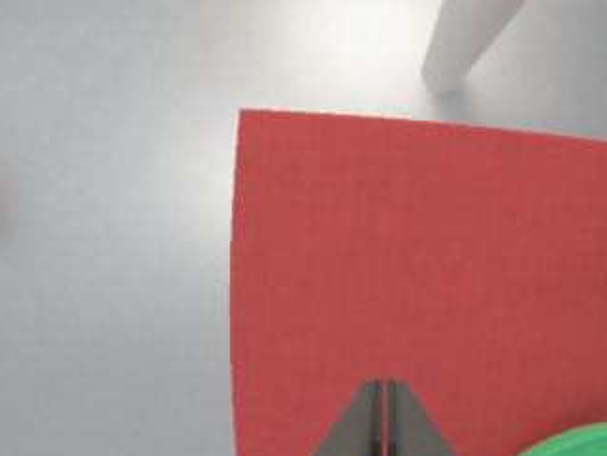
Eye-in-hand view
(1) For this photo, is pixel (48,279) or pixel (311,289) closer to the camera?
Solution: Pixel (311,289) is nearer the lens.
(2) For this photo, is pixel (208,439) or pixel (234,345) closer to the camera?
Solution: Pixel (234,345) is nearer the lens.
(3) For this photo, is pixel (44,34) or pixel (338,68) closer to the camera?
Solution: Pixel (338,68) is nearer the lens.
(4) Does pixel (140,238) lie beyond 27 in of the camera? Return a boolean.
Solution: true
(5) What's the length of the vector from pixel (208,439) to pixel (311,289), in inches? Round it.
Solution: Roughly 44 in.
